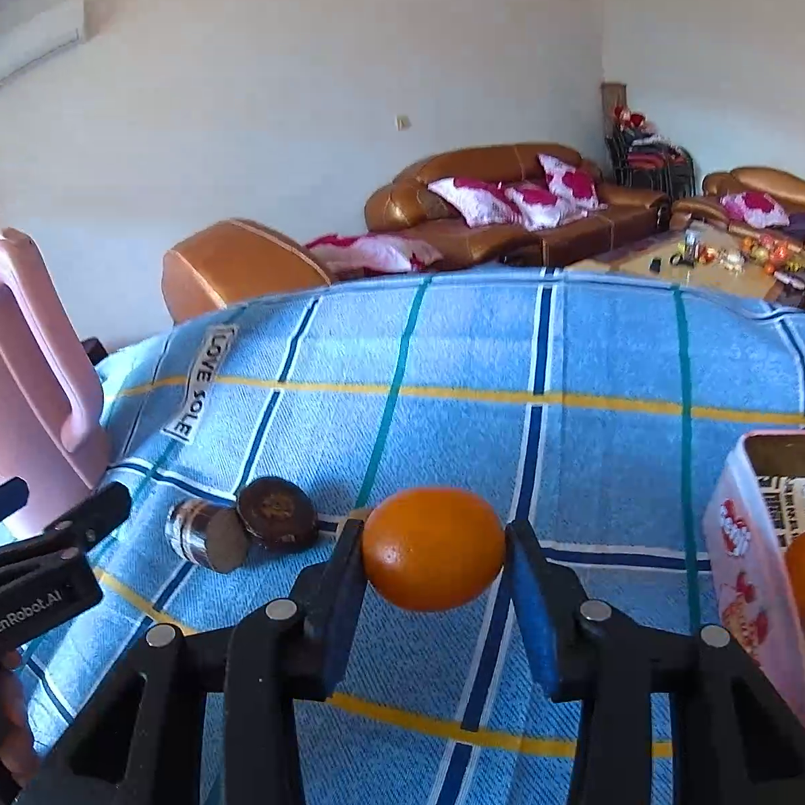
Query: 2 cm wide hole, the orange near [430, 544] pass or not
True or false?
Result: false
